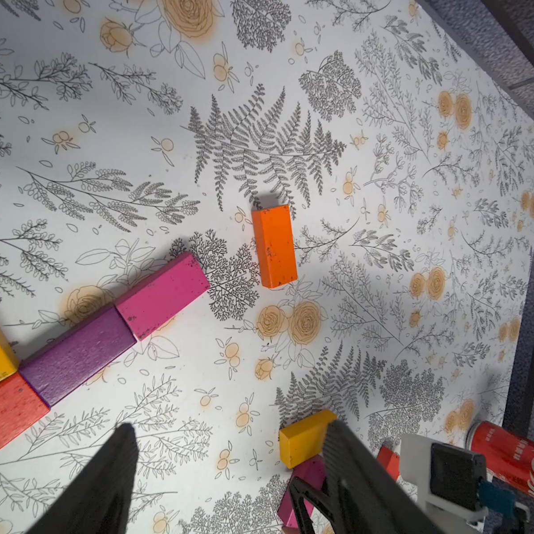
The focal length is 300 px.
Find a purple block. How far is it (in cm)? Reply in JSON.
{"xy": [91, 345], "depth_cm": 18.5}
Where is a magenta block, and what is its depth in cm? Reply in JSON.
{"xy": [167, 290], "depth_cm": 20.4}
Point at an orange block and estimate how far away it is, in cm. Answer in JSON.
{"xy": [272, 221], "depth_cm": 23.8}
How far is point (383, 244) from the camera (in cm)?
32.7
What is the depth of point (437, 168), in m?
0.361
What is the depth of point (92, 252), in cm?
19.3
